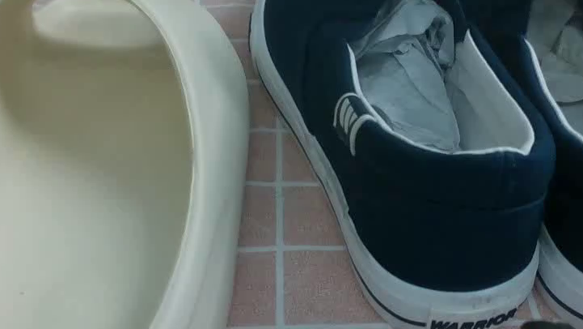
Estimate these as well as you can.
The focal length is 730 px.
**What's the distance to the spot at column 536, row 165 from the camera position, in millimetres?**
Depth: 236 millimetres.

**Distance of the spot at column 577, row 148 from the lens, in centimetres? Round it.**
I'd say 25 centimetres.

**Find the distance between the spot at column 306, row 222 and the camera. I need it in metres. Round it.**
Approximately 0.33 metres.

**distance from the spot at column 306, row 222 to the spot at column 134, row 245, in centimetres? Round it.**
It's about 8 centimetres.

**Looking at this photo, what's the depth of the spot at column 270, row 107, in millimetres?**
392 millimetres from the camera.

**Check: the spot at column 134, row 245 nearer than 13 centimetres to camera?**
No.

